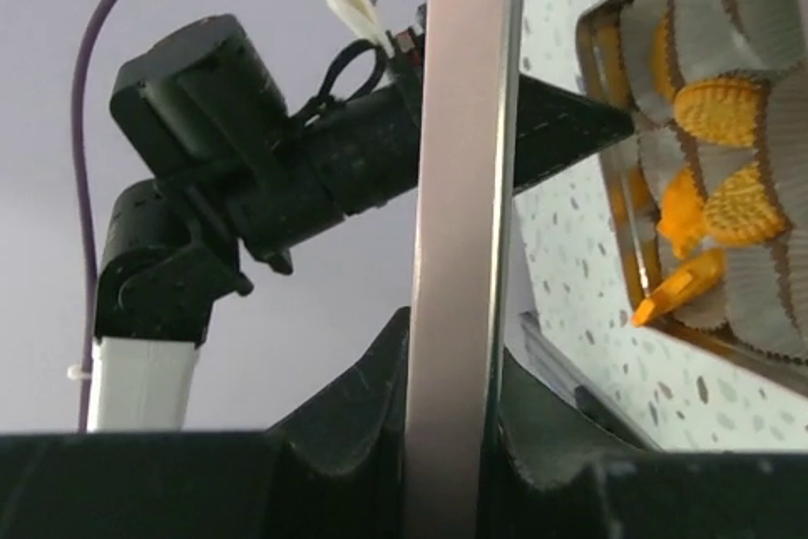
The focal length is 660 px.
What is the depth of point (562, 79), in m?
0.556
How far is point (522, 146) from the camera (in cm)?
32.5
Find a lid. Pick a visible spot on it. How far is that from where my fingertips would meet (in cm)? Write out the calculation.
Where the fingertips would meet: pixel (442, 324), depth ~ 14.9 cm
Lid: pixel (465, 168), depth ~ 7.7 cm
Ahead = object depth - fingertip depth = 7.7 - 14.9 = -7.2 cm
Right of the fingertips ~ 0.3 cm
Down from the fingertips ~ -2.7 cm
Total distance = sqrt(ahead**2 + right**2 + down**2) = sqrt((-7.2)**2 + 0.3**2 + (-2.7)**2) = 7.7 cm
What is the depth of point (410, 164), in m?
0.334
